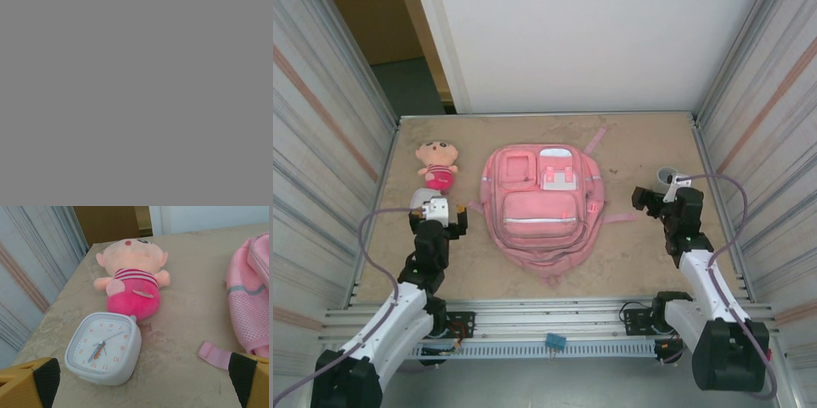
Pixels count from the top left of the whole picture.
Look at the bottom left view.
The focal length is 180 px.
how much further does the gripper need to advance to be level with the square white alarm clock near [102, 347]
11.1 centimetres forward.

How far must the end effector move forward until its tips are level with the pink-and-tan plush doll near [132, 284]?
Around 18.1 centimetres to go.

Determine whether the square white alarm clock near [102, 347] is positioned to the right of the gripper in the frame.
No.

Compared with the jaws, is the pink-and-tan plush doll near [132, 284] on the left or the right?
Looks like left.

